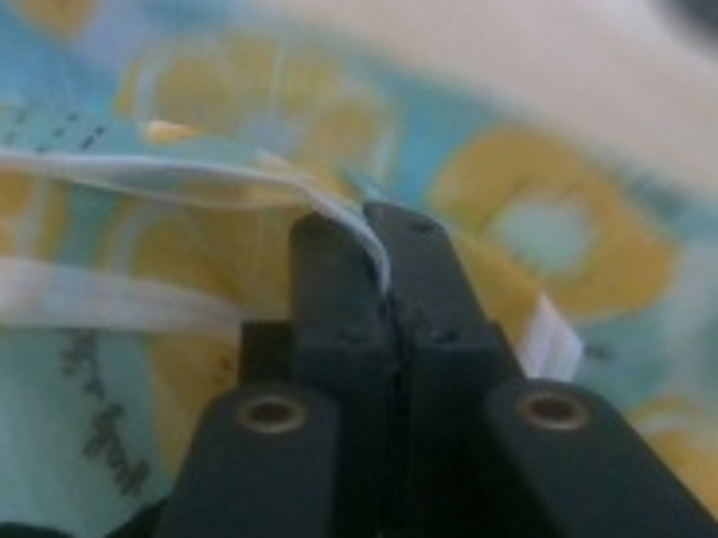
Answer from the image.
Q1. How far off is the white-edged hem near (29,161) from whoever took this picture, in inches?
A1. 5.4 in

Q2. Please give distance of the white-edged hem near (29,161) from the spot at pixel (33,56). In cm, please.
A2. 5.6 cm

